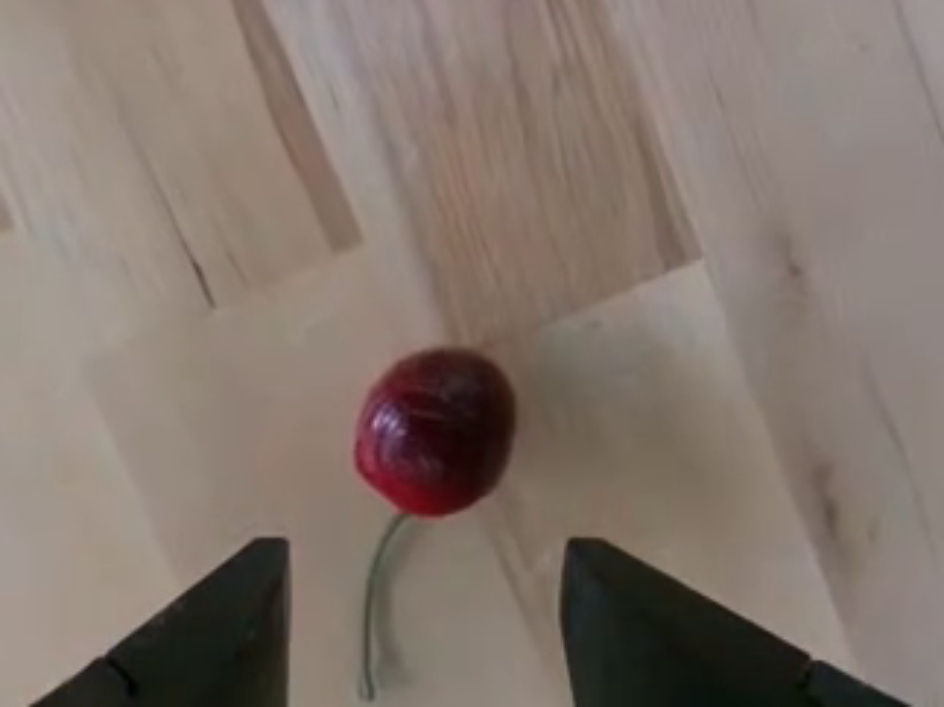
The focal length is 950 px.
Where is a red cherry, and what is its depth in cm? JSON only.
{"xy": [439, 410], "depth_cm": 12.3}
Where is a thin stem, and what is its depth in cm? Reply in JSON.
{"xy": [372, 576], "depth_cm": 14.5}
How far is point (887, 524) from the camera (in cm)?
14.0
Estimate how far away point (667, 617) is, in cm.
8.4
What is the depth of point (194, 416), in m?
0.14
